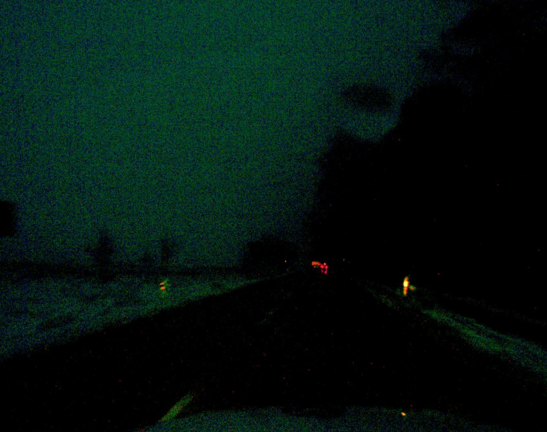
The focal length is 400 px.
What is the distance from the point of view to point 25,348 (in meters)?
7.40

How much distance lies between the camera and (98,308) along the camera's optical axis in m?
14.3

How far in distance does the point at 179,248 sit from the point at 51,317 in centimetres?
469

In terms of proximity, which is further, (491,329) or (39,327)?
(39,327)

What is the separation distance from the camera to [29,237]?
8.15m

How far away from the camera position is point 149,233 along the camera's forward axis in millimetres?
14925

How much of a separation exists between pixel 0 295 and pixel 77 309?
3.89 metres

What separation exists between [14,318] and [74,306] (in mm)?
2776

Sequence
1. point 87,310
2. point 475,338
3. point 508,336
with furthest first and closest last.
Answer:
1. point 87,310
2. point 508,336
3. point 475,338

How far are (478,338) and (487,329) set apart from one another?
77.0 inches

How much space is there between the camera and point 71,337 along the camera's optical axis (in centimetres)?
814

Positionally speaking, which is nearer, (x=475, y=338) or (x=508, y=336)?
(x=475, y=338)

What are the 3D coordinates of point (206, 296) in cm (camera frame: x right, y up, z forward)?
(-264, -338, 1653)

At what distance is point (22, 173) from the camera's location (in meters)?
8.31

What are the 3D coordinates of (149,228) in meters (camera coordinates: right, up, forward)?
(-4.40, -0.52, 14.99)

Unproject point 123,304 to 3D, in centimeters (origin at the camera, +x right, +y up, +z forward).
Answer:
(-570, -349, 1578)

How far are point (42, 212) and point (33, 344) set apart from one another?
2532mm

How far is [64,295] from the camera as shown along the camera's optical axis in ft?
53.2

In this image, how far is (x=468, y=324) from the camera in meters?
8.29

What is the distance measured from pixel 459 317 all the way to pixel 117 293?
1426 cm

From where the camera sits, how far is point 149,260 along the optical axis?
14.7 metres

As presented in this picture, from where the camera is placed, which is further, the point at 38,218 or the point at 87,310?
the point at 87,310

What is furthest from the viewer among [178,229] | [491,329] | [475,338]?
[178,229]
